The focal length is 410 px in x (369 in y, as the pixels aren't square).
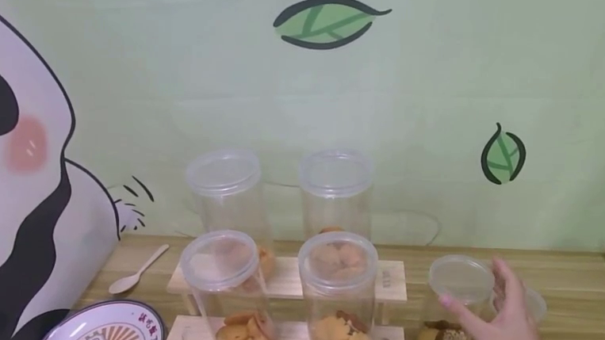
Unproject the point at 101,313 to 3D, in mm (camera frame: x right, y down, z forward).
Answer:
(-337, 267, 667)

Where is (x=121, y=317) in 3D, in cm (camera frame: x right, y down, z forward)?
(-30.0, 27.1, 65.9)

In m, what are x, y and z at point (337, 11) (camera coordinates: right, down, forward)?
(0.042, -0.211, 0.516)

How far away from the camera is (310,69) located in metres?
0.563

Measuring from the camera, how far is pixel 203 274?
0.489 metres

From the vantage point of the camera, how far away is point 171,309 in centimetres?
65.7

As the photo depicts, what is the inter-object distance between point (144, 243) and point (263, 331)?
477 millimetres

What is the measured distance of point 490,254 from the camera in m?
0.747

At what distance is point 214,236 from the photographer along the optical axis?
15.95 inches

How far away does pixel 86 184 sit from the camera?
0.726 meters

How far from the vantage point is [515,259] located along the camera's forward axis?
2.428 ft

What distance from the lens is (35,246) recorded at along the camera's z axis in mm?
594

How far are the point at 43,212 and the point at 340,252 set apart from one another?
0.460 meters

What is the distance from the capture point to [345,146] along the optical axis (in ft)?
2.098
